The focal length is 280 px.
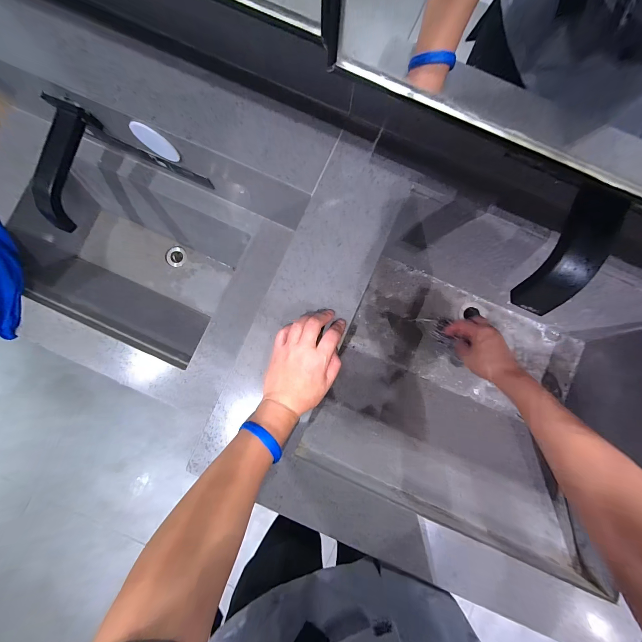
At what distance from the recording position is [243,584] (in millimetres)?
512

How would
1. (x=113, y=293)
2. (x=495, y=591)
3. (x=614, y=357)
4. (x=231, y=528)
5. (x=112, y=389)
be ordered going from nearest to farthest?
(x=231, y=528)
(x=495, y=591)
(x=614, y=357)
(x=113, y=293)
(x=112, y=389)

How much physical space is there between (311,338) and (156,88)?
478mm

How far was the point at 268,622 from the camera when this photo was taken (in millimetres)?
373

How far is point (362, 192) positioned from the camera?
437 millimetres

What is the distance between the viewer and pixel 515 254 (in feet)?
1.575

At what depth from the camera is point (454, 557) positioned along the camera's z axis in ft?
1.298

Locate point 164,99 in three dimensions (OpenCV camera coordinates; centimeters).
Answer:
(-25.0, -35.3, 45.3)

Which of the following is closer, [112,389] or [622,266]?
[622,266]

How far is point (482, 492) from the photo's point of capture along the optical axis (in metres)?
0.482

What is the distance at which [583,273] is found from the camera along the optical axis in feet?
0.925

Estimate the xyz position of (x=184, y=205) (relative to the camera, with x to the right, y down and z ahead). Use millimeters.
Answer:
(-307, -260, 638)

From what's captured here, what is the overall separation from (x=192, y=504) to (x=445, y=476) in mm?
417

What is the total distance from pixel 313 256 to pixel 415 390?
0.340m

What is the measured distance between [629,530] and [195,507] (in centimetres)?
37.9

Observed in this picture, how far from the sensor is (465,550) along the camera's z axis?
0.396 m

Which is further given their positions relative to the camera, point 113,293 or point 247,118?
point 113,293

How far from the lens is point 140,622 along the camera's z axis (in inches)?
7.25

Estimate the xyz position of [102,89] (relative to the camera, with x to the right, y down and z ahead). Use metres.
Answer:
(-0.357, -0.378, 0.464)

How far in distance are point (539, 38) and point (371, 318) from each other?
21.61 inches

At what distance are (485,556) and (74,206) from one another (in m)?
1.137

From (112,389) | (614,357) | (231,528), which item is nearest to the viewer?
(231,528)

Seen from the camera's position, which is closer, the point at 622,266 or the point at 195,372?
the point at 622,266
